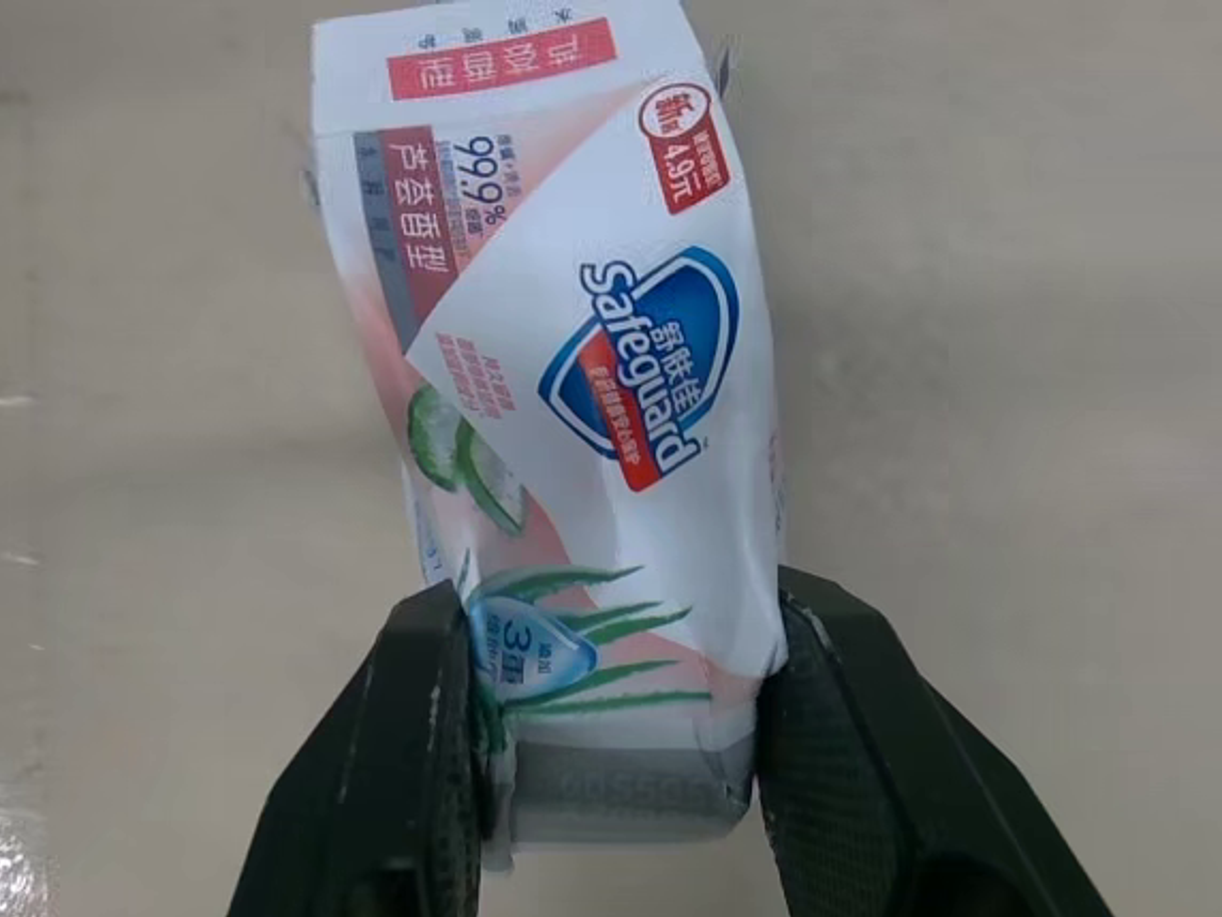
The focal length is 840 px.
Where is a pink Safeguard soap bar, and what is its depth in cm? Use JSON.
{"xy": [535, 208], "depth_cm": 10.0}
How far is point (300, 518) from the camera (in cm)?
14.8
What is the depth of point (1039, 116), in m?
0.155
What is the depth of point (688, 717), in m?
0.078
